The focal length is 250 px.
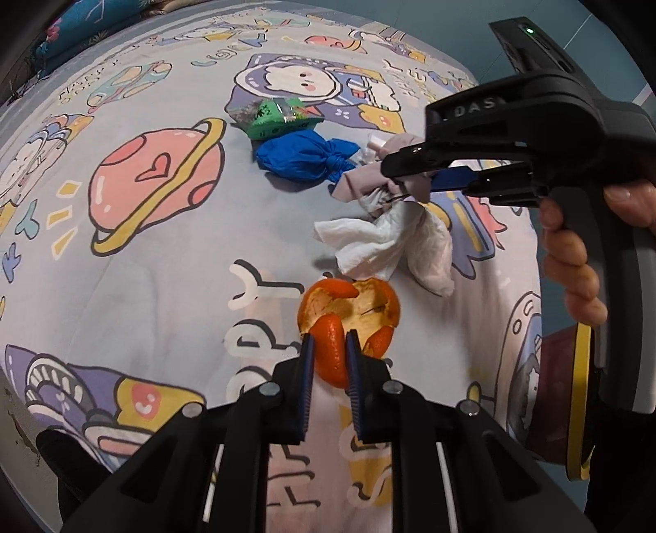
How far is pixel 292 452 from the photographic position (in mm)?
128

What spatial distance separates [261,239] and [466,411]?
166mm

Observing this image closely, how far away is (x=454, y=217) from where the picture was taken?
255 millimetres

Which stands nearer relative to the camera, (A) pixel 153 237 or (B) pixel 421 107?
(A) pixel 153 237

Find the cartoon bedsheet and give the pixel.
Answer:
(164, 287)

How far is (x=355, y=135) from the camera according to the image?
26.6 centimetres

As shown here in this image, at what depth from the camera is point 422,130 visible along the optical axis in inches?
12.41

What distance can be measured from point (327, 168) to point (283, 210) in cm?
5.7

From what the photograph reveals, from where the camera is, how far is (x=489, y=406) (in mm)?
176

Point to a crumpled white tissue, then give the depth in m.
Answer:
[386,242], 0.171 m

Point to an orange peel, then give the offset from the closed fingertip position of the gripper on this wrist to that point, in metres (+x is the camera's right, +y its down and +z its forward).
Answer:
[349,306], offset (0.013, -0.018, 0.023)

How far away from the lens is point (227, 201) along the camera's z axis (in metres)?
0.186

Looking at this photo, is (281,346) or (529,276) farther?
(529,276)

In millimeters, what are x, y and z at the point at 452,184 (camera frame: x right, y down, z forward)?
(89, -68, 156)

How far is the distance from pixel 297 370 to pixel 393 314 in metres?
0.083

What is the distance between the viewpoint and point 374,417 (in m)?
0.068

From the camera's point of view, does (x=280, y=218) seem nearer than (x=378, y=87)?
Yes

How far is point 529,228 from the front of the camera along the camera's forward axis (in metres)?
0.317

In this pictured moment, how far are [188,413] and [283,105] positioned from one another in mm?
249

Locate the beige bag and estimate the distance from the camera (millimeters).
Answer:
[361,183], 162 millimeters

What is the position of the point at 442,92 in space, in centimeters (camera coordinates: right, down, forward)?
(27.0, -44.3, 43.0)
